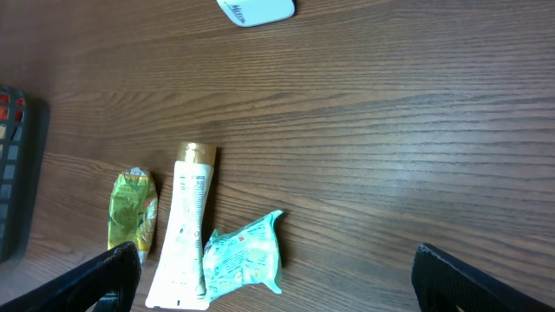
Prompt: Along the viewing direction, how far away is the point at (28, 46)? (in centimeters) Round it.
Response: 65 centimeters

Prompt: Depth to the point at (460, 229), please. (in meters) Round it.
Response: 0.25 meters

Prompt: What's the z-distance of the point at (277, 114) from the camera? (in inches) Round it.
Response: 14 inches

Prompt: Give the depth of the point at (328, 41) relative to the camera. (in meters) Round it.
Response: 0.33 meters

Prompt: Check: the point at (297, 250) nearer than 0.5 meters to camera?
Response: yes

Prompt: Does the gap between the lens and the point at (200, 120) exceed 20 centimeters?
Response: yes

